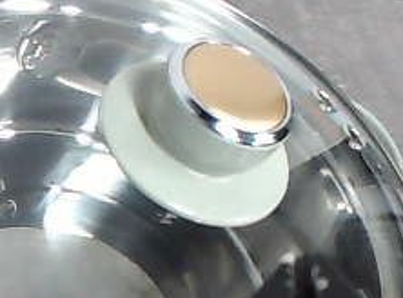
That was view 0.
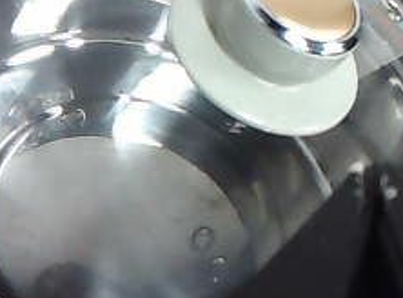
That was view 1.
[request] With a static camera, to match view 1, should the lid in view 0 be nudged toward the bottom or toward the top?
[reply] Toward the top.
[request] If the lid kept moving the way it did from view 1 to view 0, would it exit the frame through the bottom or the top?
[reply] The bottom.
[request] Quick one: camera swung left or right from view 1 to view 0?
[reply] Right.
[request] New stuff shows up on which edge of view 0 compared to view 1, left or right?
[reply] Right.
